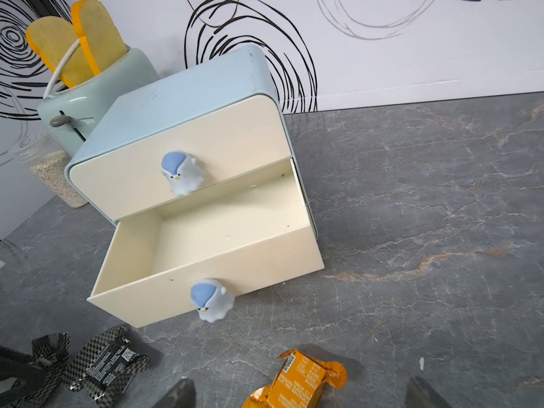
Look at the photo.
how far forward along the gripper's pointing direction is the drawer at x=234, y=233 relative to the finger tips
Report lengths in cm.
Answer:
17.3 centimeters.
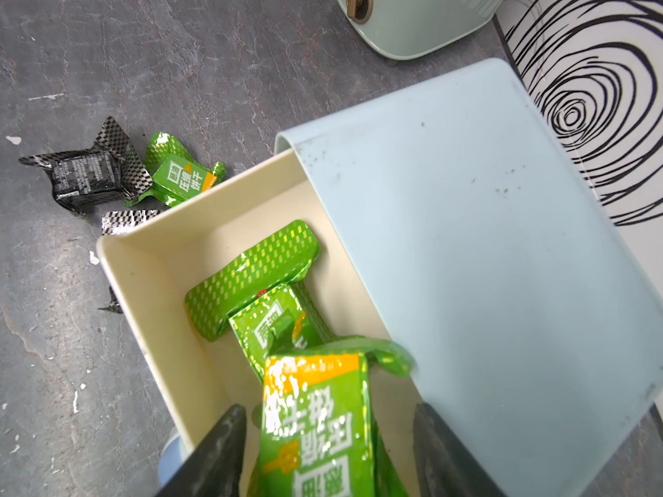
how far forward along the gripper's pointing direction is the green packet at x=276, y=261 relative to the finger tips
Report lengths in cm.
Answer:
6.0 centimeters.
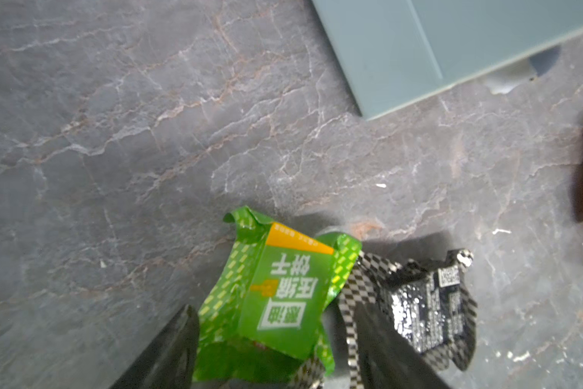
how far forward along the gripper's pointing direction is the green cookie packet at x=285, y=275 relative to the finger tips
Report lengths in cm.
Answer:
1.1 centimeters.
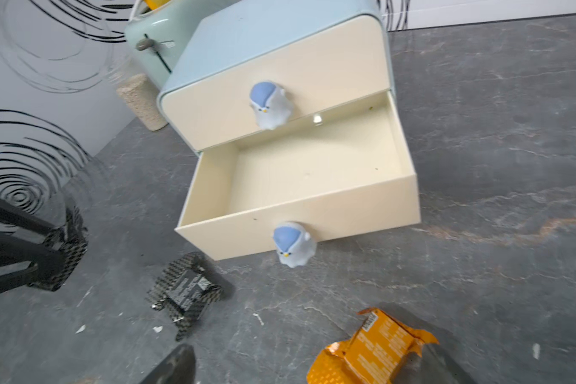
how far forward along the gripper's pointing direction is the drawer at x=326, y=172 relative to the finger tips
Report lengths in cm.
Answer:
17.2 centimeters.
